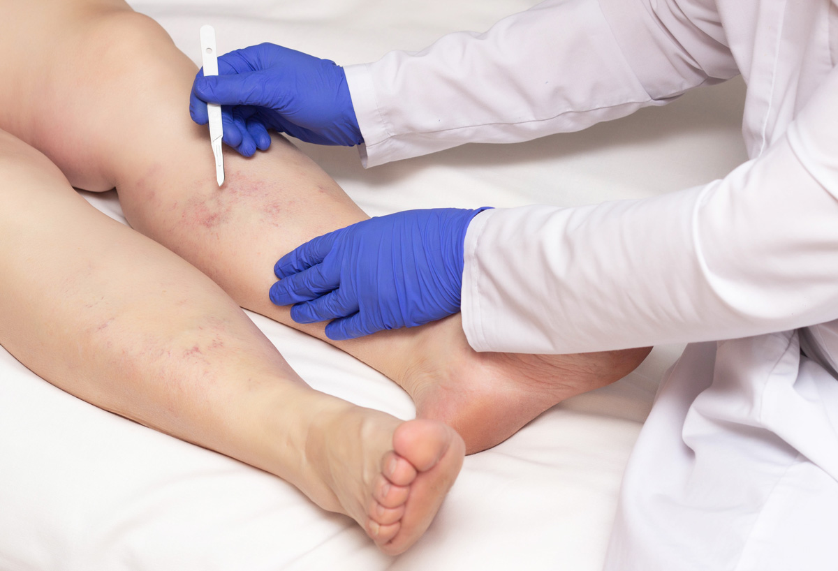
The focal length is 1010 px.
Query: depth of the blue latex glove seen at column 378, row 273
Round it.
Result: 0.89m
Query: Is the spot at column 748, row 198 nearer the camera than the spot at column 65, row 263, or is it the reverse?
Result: The spot at column 748, row 198
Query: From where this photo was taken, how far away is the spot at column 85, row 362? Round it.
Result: 0.81m
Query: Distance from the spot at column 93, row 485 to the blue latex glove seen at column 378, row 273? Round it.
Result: 0.29m
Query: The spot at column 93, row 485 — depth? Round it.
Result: 0.78m
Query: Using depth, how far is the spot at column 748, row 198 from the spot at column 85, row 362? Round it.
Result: 0.52m
